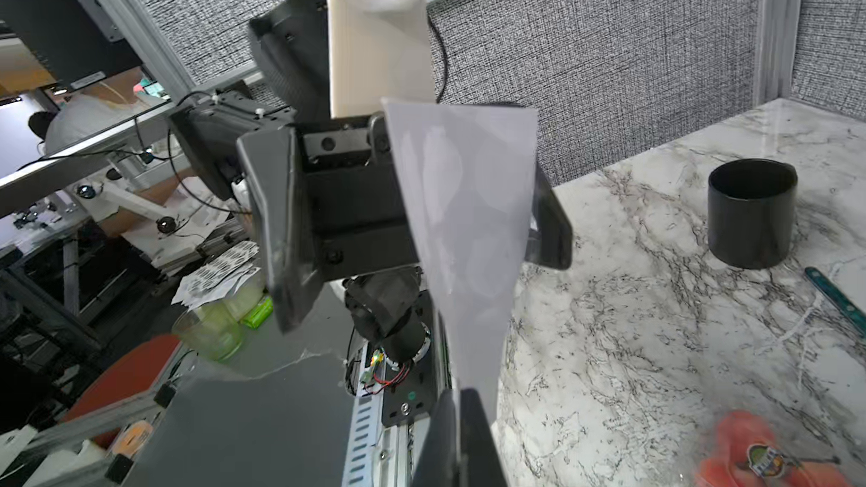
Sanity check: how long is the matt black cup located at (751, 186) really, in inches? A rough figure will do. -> Approximately 5 inches
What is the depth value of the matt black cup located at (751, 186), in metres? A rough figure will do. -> Approximately 0.45 metres
